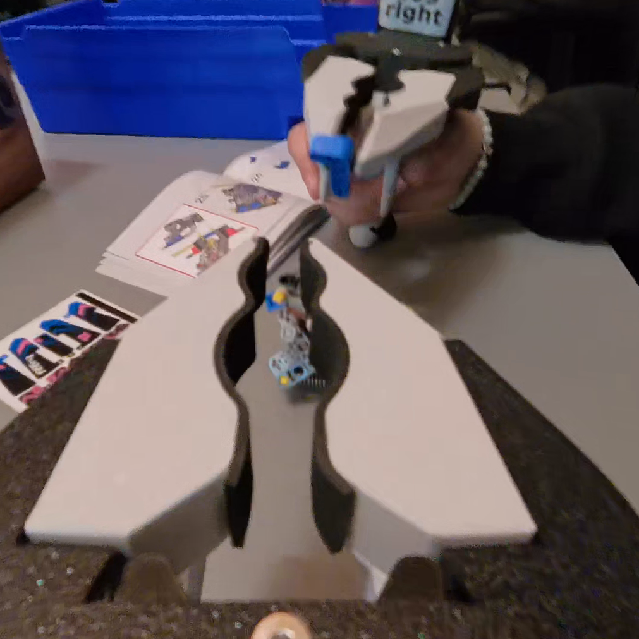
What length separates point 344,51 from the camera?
0.864 feet

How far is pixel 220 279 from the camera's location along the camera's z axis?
11.3 centimetres

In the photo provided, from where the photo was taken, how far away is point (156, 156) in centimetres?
46.4

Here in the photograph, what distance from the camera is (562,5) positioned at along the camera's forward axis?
84.3 centimetres

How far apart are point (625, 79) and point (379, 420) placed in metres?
1.170

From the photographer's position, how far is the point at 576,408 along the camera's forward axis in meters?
0.239

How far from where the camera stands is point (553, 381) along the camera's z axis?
25.2 centimetres

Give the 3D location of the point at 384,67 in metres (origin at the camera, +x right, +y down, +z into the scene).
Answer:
(0.033, -0.132, 0.263)

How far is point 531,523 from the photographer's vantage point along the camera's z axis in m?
0.069

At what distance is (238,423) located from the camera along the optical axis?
0.259ft

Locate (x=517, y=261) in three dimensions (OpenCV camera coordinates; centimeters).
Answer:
(12.3, -3.8, 33.0)

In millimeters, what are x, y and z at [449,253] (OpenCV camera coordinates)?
(82, -45, 338)

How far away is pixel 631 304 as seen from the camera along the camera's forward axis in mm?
296
